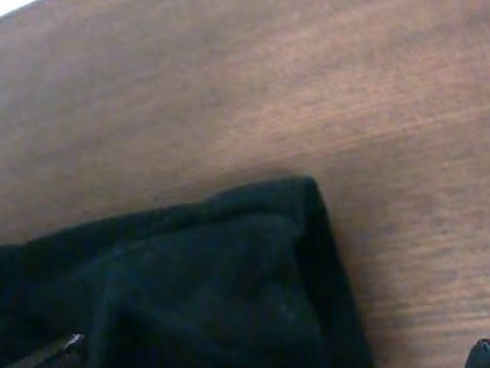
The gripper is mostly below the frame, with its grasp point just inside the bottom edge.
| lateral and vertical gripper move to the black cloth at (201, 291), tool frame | 3 centimetres to the left, then 3 centimetres down. |
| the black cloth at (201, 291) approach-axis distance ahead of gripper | 6 centimetres. |
